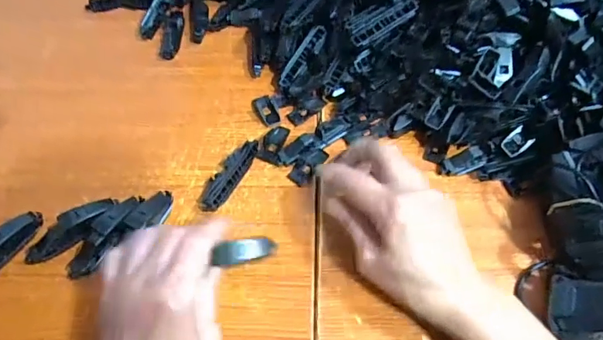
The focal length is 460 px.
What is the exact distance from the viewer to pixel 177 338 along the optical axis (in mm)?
286

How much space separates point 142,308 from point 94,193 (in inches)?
6.79

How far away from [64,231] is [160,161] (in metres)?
0.105

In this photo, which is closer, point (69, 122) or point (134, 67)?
point (69, 122)

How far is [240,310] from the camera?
1.158 ft

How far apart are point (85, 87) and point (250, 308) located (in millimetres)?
324

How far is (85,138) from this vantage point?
1.534 feet

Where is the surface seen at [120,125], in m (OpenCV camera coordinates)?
(-0.188, -0.046, 0.476)

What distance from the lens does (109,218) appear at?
0.379m

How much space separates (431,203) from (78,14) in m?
0.506

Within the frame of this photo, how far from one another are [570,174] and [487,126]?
8.1 centimetres

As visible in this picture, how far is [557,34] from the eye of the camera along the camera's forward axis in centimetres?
41.4

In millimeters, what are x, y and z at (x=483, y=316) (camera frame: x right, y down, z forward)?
(119, 96, 300)

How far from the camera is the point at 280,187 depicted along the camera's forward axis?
0.419 metres

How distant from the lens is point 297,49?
478 millimetres

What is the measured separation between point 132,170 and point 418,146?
0.907 ft

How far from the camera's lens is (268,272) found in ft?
1.224

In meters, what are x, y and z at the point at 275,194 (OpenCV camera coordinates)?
(-0.024, 0.022, 0.415)

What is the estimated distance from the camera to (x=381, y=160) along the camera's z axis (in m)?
0.342

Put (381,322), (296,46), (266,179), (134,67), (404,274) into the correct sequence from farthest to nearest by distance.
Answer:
1. (134,67)
2. (296,46)
3. (266,179)
4. (381,322)
5. (404,274)

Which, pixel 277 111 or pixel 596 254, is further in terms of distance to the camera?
pixel 277 111

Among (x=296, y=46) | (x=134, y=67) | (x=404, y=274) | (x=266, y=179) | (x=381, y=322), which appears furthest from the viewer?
(x=134, y=67)

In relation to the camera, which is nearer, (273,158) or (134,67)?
(273,158)
